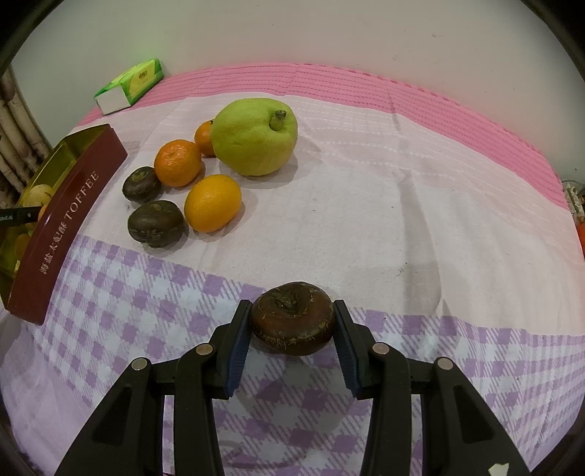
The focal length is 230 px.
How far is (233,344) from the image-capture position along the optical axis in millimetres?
81

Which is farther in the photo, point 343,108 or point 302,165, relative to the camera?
point 343,108

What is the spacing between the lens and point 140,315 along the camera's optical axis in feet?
0.399

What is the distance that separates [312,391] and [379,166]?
17.8 cm

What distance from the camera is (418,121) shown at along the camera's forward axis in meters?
0.225

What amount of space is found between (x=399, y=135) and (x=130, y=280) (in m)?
0.282

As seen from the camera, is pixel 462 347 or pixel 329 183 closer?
pixel 462 347

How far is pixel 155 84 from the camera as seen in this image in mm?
319

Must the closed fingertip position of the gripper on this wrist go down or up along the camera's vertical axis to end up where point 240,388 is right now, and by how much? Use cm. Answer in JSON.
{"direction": "down", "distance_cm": 4.1}

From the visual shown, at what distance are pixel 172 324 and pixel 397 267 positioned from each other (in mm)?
148

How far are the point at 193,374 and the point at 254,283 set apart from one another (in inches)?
2.91

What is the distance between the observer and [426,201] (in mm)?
155

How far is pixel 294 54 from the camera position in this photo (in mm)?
286

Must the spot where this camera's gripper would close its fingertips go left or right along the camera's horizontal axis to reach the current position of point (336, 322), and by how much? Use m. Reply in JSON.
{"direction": "right", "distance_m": 0.020}

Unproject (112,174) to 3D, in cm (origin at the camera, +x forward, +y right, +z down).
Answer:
(18.7, -20.3, -8.3)

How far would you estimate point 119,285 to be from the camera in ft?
0.427

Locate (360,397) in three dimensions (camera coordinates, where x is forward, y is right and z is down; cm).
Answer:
(6.4, 2.5, 5.3)

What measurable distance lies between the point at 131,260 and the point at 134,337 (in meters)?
0.058

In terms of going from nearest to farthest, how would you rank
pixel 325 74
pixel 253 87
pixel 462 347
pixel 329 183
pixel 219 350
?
1. pixel 219 350
2. pixel 462 347
3. pixel 329 183
4. pixel 253 87
5. pixel 325 74

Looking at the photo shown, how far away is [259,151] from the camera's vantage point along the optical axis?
13.4cm

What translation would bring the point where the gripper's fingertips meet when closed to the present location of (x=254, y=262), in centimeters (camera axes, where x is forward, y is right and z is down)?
(1.0, -2.4, -2.7)

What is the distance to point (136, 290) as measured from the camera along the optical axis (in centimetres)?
12.9

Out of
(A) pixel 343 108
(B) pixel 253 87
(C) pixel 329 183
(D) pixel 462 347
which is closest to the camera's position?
(D) pixel 462 347

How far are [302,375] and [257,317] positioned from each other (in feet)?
0.143

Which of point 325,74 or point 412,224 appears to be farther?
point 325,74

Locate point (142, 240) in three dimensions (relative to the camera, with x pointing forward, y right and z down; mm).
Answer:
(124, -96, -5)

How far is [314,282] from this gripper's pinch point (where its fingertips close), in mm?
21
